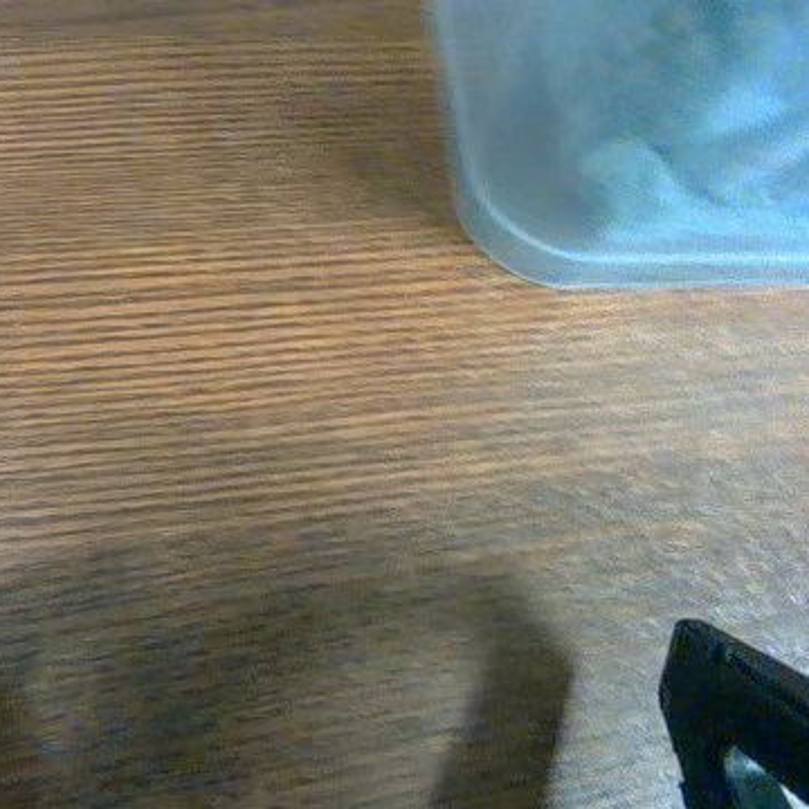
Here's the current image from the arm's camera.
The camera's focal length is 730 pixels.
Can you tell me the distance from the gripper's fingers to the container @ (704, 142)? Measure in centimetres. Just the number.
8.5
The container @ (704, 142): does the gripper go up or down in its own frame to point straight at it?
up
